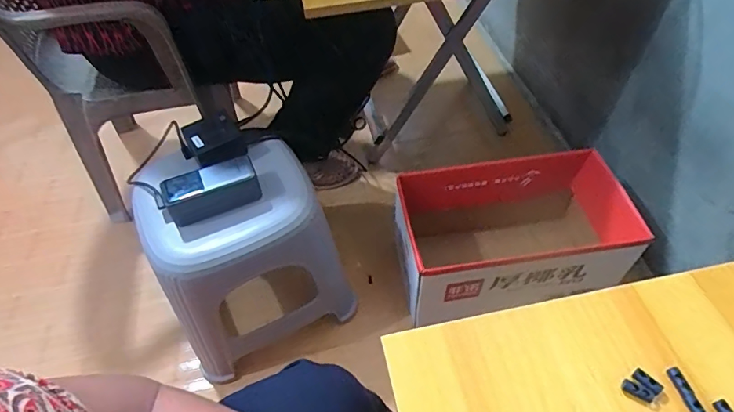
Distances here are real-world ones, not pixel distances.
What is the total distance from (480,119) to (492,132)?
0.148ft

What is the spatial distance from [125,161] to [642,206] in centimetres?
98.7

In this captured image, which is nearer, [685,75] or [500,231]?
[685,75]

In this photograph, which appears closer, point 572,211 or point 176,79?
point 176,79

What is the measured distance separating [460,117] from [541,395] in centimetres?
95.2

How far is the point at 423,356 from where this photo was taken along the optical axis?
12.70 inches

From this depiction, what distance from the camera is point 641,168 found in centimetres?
86.0

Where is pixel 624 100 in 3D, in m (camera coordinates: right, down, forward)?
(0.488, -0.200, 0.879)

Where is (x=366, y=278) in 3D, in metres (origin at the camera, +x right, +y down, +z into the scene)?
(-0.001, 0.143, 0.913)

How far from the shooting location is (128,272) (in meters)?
0.926

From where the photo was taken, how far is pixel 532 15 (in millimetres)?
1168

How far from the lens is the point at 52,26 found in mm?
648

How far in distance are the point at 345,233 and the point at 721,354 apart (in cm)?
70.7

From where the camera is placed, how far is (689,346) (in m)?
0.317

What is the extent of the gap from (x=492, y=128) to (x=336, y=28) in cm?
53.6

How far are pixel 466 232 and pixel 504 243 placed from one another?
0.259 feet

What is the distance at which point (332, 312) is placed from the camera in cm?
80.4

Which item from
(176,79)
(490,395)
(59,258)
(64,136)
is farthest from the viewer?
(64,136)

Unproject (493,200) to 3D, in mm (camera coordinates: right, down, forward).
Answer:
(244, -10, 895)

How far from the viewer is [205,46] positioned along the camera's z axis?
760mm

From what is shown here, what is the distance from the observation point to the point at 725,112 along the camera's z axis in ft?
2.222

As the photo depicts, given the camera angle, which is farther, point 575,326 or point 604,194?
point 604,194

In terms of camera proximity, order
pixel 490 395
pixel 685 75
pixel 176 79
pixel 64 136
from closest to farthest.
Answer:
pixel 490 395 < pixel 685 75 < pixel 176 79 < pixel 64 136
